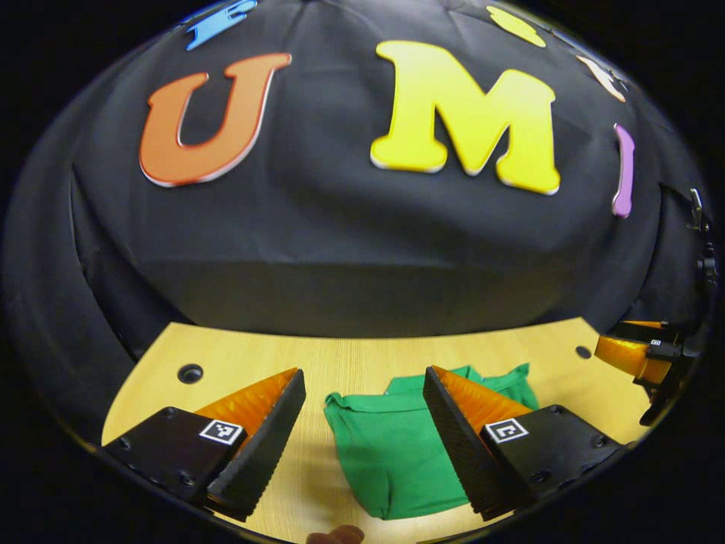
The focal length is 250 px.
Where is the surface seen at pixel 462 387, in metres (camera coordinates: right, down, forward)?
(0.054, 0.071, 0.109)

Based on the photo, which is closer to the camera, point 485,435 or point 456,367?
point 485,435

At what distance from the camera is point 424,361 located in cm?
38.5

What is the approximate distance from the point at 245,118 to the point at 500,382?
0.631 m

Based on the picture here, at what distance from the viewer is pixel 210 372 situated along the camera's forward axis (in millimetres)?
318

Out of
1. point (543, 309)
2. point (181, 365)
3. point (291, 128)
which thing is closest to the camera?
point (291, 128)

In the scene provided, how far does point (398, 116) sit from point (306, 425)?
0.495 metres

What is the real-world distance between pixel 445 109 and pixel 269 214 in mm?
316

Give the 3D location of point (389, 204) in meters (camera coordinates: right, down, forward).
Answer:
(0.037, -0.108, 0.326)

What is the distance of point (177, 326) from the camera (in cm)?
39.9

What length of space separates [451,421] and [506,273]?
381 millimetres

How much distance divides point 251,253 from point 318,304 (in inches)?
5.76

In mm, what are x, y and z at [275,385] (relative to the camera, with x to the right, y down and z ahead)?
(-49, 71, 115)

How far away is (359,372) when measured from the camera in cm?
36.1

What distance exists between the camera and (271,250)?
1.152ft

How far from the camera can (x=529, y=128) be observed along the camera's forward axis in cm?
25.7

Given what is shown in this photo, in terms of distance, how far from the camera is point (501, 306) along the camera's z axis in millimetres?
424

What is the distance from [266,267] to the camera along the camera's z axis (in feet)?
1.186

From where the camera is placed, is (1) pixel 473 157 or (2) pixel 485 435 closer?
(2) pixel 485 435

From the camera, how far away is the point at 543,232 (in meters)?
0.346

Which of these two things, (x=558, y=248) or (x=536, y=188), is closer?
(x=536, y=188)

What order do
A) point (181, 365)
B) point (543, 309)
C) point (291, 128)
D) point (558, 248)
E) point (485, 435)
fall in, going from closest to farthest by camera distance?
point (485, 435) → point (291, 128) → point (181, 365) → point (558, 248) → point (543, 309)

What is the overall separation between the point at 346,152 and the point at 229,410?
338 millimetres
